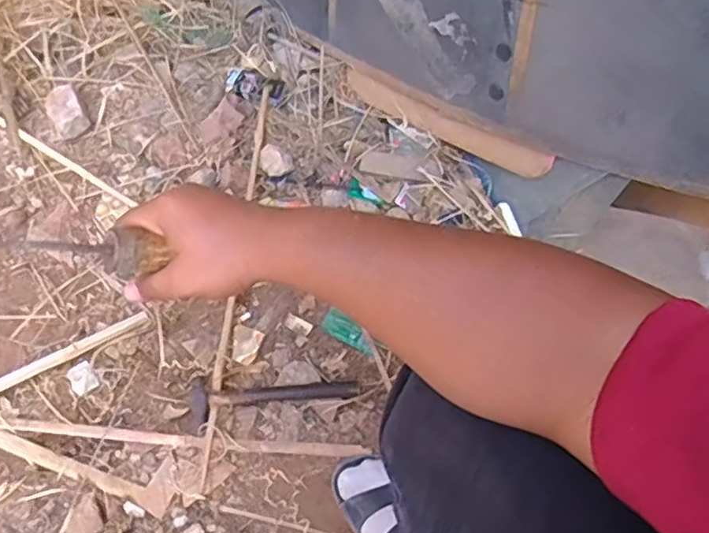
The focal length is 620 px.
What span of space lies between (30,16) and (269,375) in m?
0.909

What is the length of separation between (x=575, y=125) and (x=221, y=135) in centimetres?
59.4

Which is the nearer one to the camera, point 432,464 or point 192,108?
point 432,464

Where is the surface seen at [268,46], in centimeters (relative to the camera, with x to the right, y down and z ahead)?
(-17.6, -44.9, 124.5)

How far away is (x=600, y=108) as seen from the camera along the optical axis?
2.842 ft

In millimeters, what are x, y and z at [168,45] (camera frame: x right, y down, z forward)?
(-380, -452, 1247)

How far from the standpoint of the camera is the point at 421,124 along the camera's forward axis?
1085mm

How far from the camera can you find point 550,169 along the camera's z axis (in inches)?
37.86

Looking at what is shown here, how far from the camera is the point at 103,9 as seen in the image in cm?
127.5

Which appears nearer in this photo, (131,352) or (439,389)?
(439,389)

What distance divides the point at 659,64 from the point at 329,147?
0.534 metres

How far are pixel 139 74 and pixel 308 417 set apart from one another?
77.4 cm

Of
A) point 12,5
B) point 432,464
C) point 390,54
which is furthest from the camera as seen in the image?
point 12,5

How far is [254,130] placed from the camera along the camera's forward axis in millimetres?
1125

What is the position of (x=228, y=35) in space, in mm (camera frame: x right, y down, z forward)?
(-267, -488, 1292)

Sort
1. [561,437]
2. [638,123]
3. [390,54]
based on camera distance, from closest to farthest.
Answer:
[561,437]
[638,123]
[390,54]

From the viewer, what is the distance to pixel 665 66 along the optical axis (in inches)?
31.46

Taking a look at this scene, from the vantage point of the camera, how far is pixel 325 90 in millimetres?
1175

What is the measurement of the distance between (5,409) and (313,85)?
75.7cm

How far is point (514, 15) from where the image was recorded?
0.849 metres

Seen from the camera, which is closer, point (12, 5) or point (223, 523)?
point (223, 523)

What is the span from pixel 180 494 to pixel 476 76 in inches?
28.37

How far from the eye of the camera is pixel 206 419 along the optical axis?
834mm
